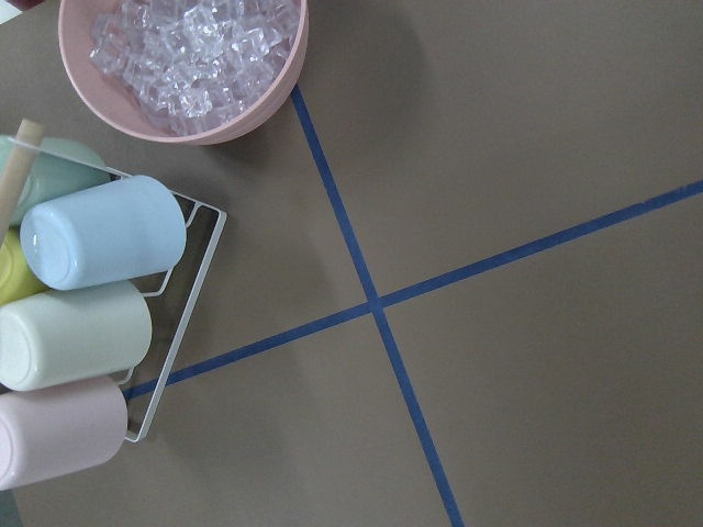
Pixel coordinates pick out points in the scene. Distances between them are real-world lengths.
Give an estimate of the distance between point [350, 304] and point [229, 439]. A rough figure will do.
17 cm
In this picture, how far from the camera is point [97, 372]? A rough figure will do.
36 cm
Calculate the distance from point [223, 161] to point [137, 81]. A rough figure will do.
10 cm
